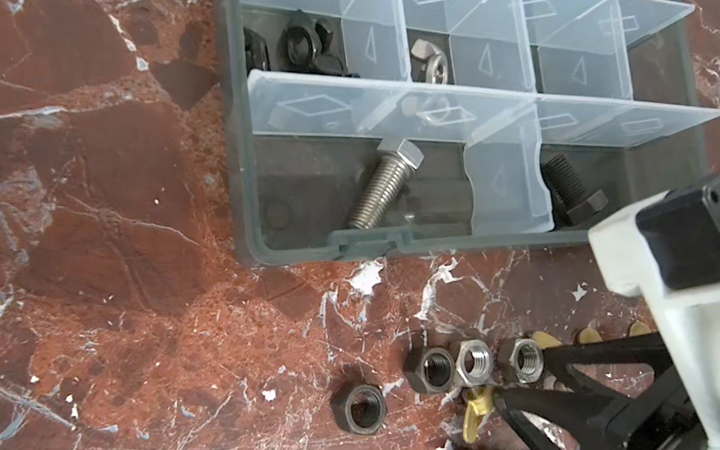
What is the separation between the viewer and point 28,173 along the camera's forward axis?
0.19 metres

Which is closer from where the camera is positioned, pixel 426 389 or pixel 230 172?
pixel 230 172

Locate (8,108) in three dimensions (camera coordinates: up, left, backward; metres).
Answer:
(0.047, 0.151, -0.196)

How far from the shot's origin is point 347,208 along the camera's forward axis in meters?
0.26

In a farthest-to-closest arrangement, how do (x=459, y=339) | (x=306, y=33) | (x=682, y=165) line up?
(x=682, y=165)
(x=459, y=339)
(x=306, y=33)

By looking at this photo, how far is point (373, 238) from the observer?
0.686 feet

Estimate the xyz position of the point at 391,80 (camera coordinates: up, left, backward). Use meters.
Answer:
(0.061, -0.013, -0.233)

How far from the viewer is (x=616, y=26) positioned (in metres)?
0.30

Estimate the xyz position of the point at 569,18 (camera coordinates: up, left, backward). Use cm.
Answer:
(11.4, -12.3, -32.2)

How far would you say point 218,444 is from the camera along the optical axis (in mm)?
207

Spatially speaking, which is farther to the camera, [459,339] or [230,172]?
[459,339]

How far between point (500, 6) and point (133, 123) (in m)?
0.20

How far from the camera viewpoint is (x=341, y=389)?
0.24 meters

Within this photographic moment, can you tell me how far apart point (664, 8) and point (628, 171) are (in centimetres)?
9.6

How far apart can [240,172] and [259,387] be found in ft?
0.32

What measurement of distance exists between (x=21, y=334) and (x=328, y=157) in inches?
6.47

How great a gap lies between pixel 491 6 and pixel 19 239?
257mm

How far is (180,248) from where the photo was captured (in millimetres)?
217

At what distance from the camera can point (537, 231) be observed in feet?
0.83

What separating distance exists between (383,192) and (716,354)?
14.8 cm

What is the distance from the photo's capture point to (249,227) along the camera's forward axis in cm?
18.9

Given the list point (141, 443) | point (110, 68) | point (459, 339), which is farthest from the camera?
point (459, 339)

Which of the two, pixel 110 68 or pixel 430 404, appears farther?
pixel 430 404
